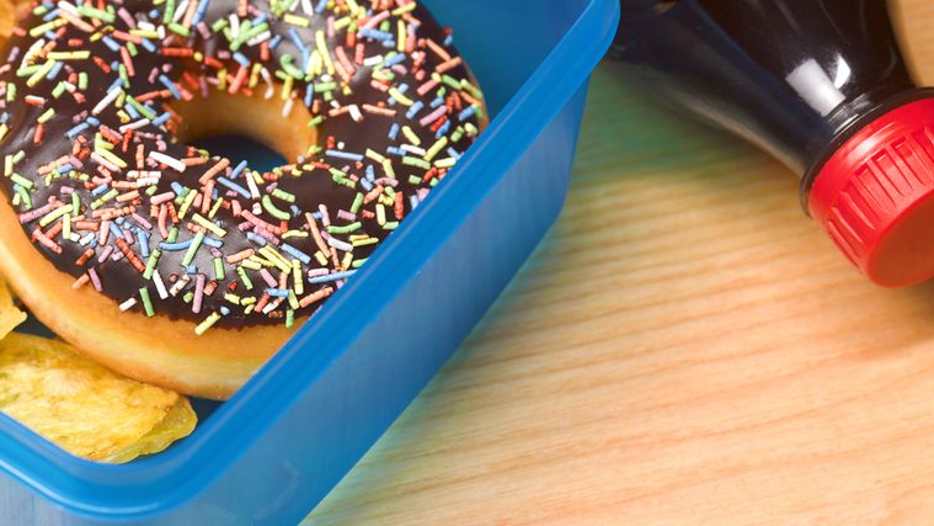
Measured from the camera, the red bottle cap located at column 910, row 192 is 39.4 centimetres away.
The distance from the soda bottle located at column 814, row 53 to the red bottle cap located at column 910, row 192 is 3.3 centimetres.
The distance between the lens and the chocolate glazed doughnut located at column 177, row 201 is 40.9 centimetres.
